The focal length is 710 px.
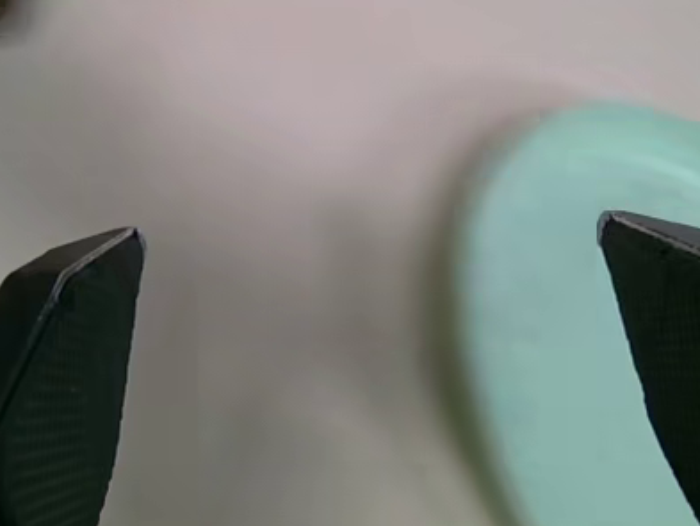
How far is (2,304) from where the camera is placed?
69mm

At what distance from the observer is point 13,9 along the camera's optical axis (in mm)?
183

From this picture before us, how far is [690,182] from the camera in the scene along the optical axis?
263 mm

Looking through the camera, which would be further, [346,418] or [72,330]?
[346,418]

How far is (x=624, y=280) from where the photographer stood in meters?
0.100

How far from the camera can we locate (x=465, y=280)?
197mm

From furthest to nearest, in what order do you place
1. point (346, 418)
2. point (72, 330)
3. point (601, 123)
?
point (601, 123) > point (346, 418) > point (72, 330)

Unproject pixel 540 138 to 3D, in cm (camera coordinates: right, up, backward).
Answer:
(6.3, 4.2, -23.6)

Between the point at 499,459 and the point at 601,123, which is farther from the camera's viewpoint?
the point at 601,123

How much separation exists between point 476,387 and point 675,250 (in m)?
0.105

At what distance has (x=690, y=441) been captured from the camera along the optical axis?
0.276 feet

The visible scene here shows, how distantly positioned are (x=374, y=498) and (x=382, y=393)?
0.083ft

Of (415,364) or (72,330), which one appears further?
(415,364)

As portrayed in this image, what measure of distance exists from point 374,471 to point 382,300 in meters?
0.044

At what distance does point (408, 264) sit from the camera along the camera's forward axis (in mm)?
195

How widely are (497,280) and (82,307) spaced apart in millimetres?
142

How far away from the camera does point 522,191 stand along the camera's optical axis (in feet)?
0.728

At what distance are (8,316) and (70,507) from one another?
0.067ft

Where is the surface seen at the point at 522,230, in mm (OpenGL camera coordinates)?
(51, 10, -213)

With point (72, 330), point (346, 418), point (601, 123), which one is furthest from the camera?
point (601, 123)

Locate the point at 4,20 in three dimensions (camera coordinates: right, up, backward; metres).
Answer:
(-0.094, 0.066, -0.181)

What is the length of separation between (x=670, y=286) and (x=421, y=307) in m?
0.105

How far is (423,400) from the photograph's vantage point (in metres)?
0.180
